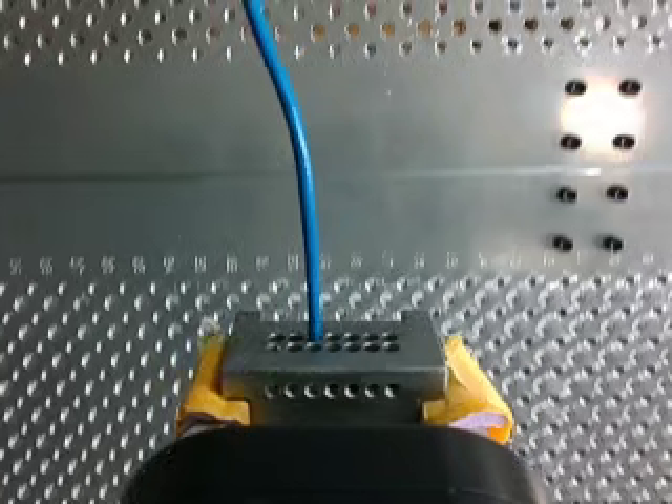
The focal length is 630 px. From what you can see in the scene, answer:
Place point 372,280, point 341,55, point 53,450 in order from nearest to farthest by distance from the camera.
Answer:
point 341,55 < point 372,280 < point 53,450

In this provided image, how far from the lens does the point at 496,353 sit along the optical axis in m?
0.413

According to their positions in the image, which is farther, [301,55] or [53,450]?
[53,450]

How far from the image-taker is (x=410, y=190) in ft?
1.273

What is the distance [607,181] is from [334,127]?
0.166 meters

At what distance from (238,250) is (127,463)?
176mm

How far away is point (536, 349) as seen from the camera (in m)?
0.412

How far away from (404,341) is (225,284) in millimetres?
295

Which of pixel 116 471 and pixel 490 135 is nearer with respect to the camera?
pixel 490 135

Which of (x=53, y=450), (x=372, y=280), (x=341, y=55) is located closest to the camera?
(x=341, y=55)

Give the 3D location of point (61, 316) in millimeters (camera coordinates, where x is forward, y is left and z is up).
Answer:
(413, 181, -42)

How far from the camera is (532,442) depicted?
429 millimetres

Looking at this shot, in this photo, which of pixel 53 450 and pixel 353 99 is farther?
pixel 53 450

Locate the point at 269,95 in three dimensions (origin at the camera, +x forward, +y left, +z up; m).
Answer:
(0.376, 0.039, 0.092)

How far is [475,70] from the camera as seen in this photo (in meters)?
0.370

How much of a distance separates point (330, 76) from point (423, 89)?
0.178 feet

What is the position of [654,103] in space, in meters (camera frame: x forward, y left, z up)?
(0.373, -0.183, 0.085)

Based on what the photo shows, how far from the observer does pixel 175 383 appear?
1.391ft

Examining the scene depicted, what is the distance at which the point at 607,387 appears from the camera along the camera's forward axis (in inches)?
16.47

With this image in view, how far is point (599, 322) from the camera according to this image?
1.335 ft

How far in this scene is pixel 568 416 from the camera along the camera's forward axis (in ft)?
1.394

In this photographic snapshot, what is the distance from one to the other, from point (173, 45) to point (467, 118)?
6.97 inches

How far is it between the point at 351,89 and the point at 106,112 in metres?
0.148
